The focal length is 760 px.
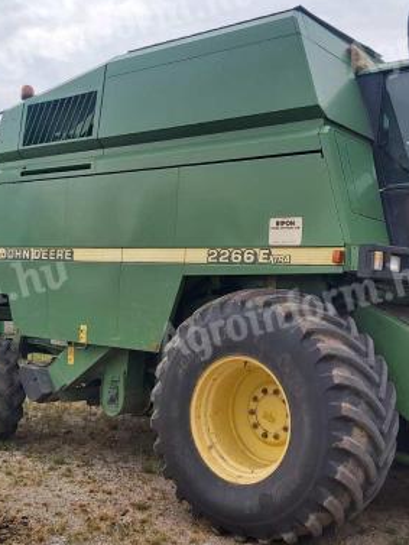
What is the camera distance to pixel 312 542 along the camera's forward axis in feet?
13.7

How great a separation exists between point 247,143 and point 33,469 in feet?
10.1

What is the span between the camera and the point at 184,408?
4699mm

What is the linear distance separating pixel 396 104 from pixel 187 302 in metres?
2.07

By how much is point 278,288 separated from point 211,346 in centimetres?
74

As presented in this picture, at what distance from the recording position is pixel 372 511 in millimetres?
4933

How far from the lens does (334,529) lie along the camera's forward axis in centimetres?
419

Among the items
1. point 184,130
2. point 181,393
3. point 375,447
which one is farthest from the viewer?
point 184,130

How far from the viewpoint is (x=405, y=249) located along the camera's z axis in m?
4.60

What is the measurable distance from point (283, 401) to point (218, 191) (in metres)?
1.58

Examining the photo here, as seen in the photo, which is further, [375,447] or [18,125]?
[18,125]

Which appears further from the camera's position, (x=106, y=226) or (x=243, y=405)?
(x=106, y=226)

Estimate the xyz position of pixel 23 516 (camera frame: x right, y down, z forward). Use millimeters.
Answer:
(-1136, 1537, 4751)

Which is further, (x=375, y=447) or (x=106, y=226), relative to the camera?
(x=106, y=226)

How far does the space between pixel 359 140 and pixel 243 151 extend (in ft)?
2.55

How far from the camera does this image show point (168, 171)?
5663 mm

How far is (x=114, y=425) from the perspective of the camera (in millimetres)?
7856

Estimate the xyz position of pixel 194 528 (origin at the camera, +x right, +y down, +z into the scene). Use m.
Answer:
(-0.06, 1.55, 4.54)

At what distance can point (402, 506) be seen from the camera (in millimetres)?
5086

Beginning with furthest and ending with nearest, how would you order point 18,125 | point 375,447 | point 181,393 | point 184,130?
point 18,125, point 184,130, point 181,393, point 375,447

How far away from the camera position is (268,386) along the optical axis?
4.69 meters

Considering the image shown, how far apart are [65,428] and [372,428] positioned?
4504 millimetres

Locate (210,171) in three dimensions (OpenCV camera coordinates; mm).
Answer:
(42, -709, 5370)
